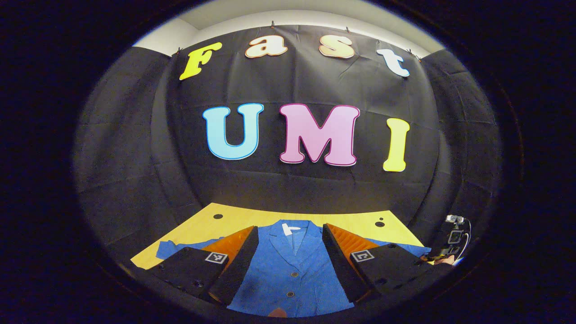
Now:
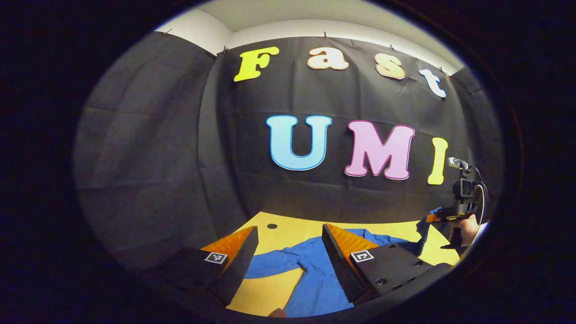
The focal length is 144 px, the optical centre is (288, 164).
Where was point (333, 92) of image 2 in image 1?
[266, 78]
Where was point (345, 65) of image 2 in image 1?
[284, 49]
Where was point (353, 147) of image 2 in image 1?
[286, 133]
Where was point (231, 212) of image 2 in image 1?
[186, 205]
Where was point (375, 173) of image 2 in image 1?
[314, 160]
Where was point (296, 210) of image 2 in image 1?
[240, 200]
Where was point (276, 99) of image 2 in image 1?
[212, 92]
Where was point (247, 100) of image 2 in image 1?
[189, 96]
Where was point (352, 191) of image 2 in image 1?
[291, 179]
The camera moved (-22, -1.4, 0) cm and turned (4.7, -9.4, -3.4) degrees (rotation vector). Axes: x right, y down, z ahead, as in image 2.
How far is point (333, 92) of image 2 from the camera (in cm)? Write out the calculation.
Same point in image 1: (266, 78)
Lens distortion: too large to triangulate
Depth ≈ 65.2 cm
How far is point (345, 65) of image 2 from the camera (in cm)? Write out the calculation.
Same point in image 1: (284, 49)
Lens distortion: too large to triangulate
Depth ≈ 58.9 cm
